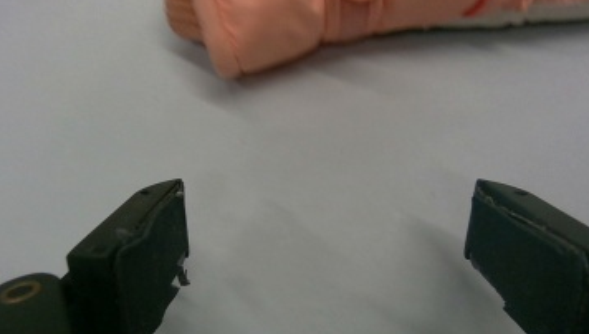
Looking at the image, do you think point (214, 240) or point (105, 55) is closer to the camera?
point (214, 240)

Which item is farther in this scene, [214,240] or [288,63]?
[288,63]

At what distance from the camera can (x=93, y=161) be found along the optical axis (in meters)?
0.147

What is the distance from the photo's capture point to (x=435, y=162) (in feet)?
0.456

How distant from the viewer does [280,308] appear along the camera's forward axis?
115mm

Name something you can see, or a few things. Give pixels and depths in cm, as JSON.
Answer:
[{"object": "bare desk", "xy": [343, 146], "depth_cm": 14.5}]

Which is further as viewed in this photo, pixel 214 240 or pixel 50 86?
pixel 50 86

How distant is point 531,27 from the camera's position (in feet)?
0.570

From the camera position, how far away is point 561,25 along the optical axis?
173 mm

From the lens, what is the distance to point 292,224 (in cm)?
12.9

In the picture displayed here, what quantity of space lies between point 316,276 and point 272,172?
4.3 centimetres

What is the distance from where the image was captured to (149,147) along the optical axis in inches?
5.87

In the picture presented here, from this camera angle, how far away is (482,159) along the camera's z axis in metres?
0.138

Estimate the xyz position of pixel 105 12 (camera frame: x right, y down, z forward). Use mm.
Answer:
(-102, -83, 195)

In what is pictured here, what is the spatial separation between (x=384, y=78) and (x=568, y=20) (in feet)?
0.316

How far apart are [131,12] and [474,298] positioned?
20.7cm

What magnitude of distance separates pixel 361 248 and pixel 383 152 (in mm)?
41

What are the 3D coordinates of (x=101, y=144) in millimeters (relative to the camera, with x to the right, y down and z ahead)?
(-81, -9, 151)
